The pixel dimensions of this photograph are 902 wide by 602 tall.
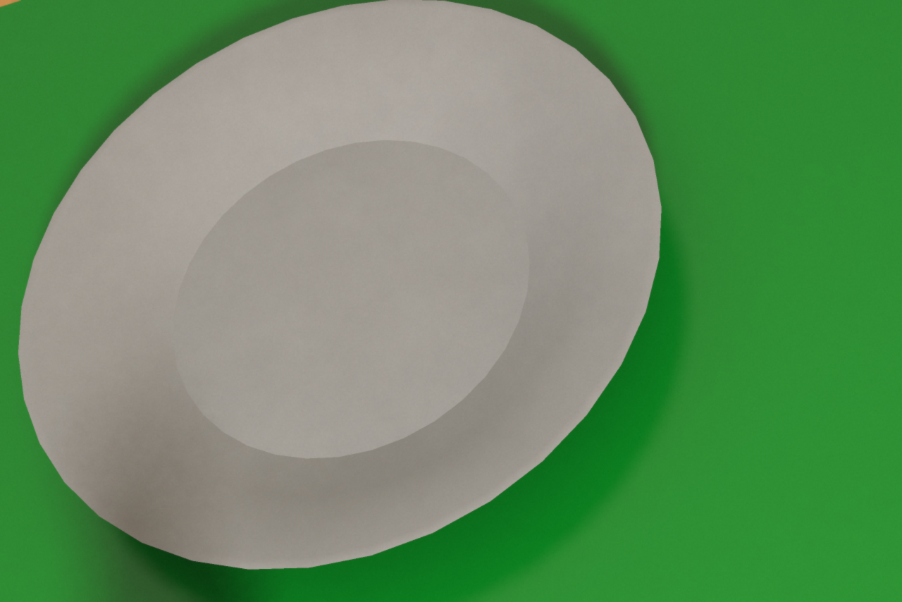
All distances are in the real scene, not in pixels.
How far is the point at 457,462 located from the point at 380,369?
0.162ft

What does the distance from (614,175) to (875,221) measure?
7.8 centimetres

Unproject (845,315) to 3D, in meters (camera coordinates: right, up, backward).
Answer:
(0.112, -0.004, -0.536)

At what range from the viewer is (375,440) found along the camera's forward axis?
55.3 centimetres

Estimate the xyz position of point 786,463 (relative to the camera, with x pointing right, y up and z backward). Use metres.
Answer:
(0.092, -0.045, -0.516)

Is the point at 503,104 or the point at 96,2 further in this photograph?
the point at 96,2

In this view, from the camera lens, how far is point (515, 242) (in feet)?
1.894

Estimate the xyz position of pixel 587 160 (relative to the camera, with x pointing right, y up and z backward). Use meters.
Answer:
(0.042, 0.043, -0.573)

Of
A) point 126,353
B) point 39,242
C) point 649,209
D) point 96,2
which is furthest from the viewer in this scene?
point 96,2

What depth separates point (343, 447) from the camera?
0.555m

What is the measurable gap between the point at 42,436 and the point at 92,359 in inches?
1.31

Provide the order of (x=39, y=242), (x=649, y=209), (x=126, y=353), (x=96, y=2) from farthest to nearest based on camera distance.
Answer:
(x=96, y=2) → (x=39, y=242) → (x=126, y=353) → (x=649, y=209)

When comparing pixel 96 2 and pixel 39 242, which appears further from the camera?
pixel 96 2

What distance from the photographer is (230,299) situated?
0.597m

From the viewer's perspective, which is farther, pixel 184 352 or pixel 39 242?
pixel 39 242

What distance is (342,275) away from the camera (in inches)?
23.20

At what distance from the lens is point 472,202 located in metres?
0.590

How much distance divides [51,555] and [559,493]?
0.517 feet

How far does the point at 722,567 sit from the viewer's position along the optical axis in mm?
505

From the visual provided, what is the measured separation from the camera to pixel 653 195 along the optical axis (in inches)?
21.63

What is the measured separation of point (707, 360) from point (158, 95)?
0.692 ft

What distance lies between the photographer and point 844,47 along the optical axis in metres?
0.587

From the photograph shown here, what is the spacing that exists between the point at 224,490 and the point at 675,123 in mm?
181
